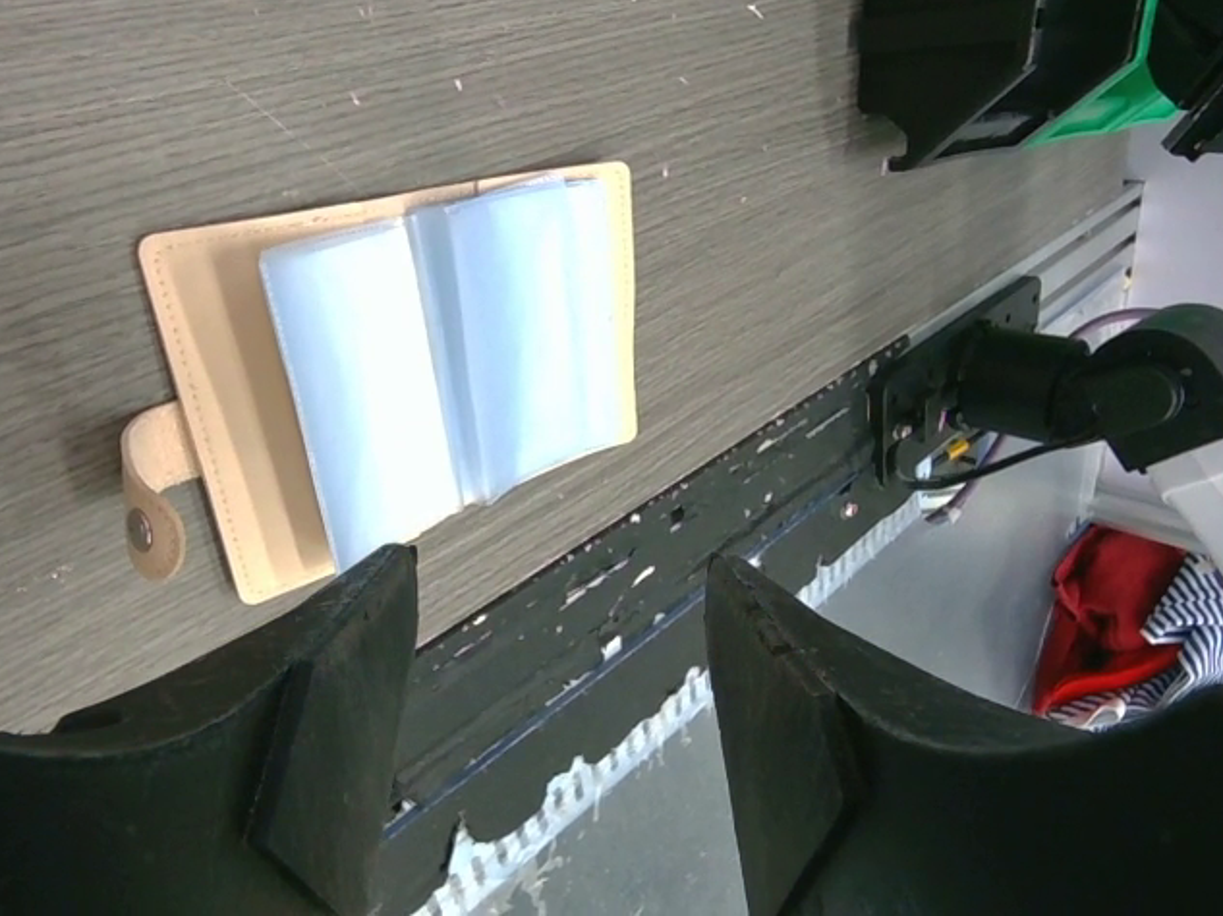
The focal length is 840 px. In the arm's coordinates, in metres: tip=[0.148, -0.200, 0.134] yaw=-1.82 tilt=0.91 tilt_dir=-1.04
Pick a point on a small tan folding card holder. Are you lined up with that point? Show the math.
Small tan folding card holder: at (221, 437)
Going straight down, the gripper lands at: (297, 441)
Error right in the picture ≈ -0.016 m
Error up in the picture ≈ 0.002 m
Picture right, in the arm's axes = (cos(yaw), sin(yaw)) = (cos(-1.82), sin(-1.82)) = (-0.247, -0.969)
Picture up, in the arm's axes = (-sin(yaw), cos(yaw)) = (0.969, -0.247)
Move = error right × picture right + error up × picture up = -0.016 × (-0.247, -0.969) + 0.002 × (0.969, -0.247) = (0.006, 0.015) m
New position = tip + move = (0.148, -0.200) + (0.006, 0.015) = (0.154, -0.185) m
Length of the move = √(0.006² + 0.015²) = 0.016 m
Lined up (within 0.02 m)? 0.016 < 0.02, so yes
